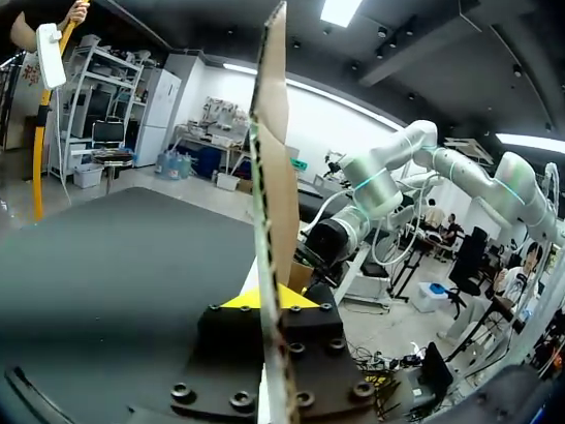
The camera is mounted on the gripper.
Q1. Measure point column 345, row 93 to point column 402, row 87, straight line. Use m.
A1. About 1.299 m apart.

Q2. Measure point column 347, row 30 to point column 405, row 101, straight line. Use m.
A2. About 2.424 m apart.

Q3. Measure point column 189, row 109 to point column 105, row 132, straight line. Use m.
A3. About 3.475 m apart.

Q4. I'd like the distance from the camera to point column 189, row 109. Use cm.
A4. The depth is 422.8 cm.

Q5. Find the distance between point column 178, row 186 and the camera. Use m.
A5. Around 3.188 m.

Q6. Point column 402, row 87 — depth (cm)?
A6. Somewhere near 356.1 cm.

